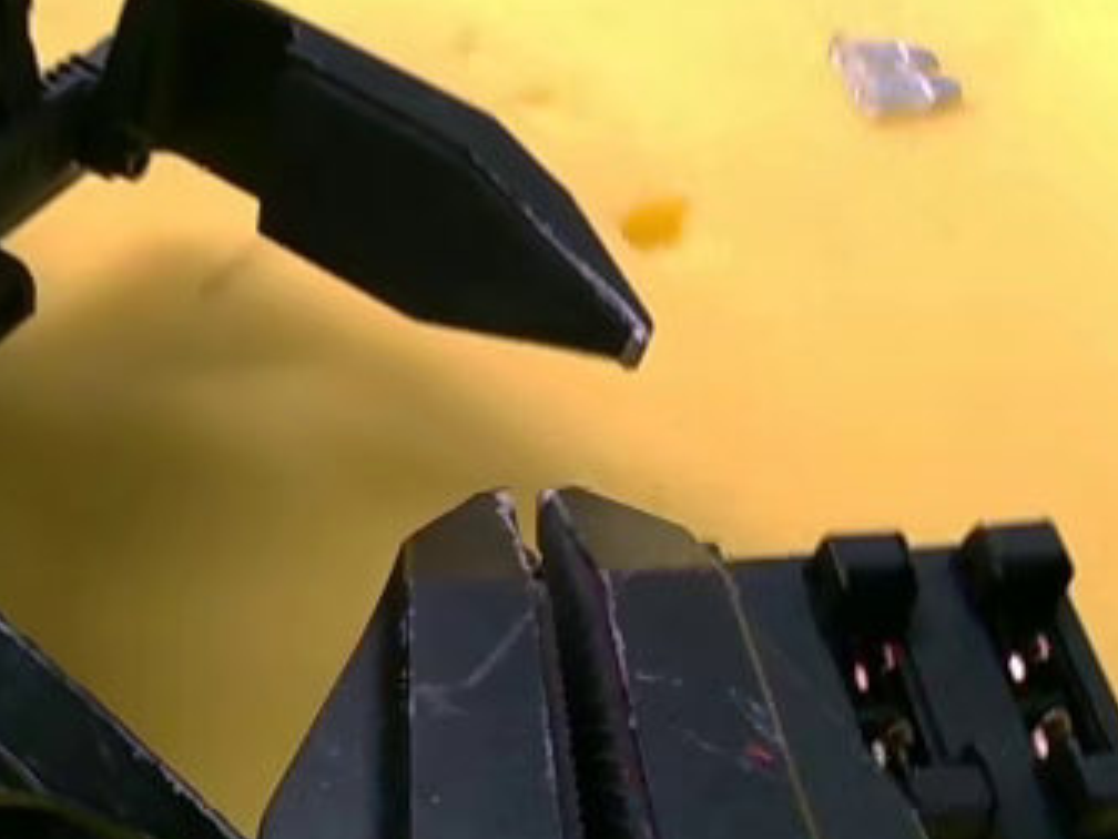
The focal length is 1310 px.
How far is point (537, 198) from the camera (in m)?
0.154
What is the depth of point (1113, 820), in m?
0.115
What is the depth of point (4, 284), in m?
0.163
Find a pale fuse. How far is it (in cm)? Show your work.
Location: (893, 74)
Opposite edges: (840, 74), (959, 87)
Span in the image = √((959 - 840)² + (87 - 74)²) = 120 px
Real span ≈ 2.1 cm
Distance from the camera = focal length × real span / span in the image = 1310 × 2.1 / 120 = 22.9 cm
